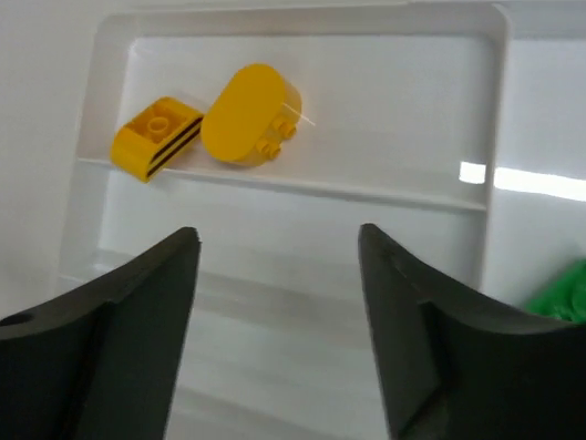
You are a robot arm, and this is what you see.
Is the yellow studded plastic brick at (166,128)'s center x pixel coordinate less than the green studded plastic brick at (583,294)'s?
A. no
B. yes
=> B
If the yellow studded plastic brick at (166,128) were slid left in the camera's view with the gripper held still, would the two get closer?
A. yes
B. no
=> B
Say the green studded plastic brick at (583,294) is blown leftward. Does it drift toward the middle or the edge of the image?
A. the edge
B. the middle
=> B
